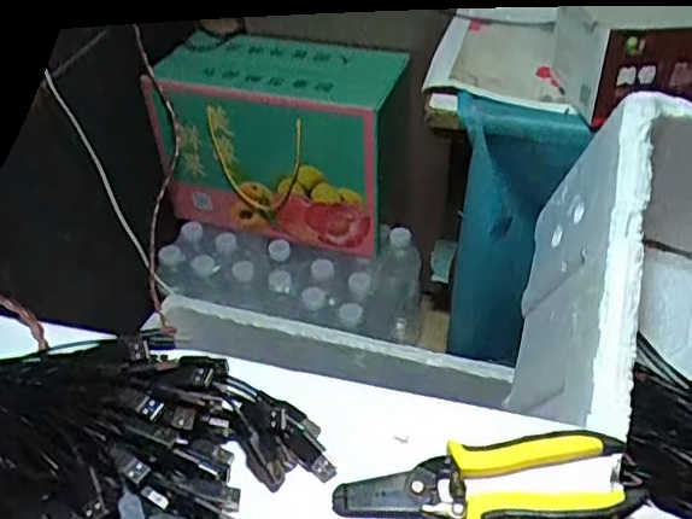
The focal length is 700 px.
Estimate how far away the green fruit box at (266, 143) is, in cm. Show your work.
Edge pixels: (155, 76), (407, 77)
Real span ≈ 35.2 cm
Apparent span = √((407 − 155)² + (77 − 76)²) = 252 px
Depth = focal length × real span / apparent span = 700 × 35.2 / 252 = 97.8 cm
